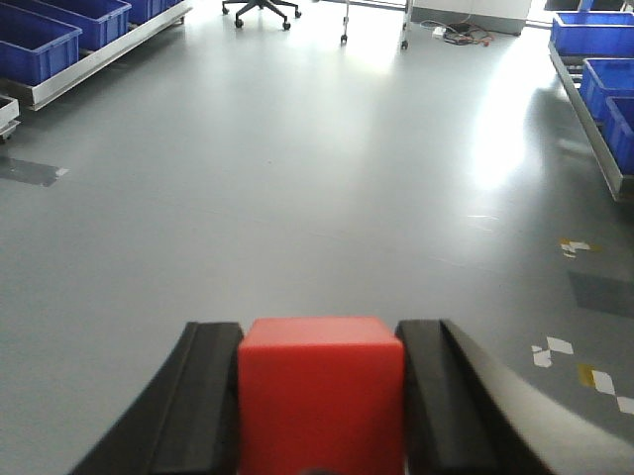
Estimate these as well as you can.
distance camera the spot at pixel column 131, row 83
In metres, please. 2.68
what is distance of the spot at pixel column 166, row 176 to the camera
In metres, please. 1.97
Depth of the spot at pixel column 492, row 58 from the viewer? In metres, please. 3.44
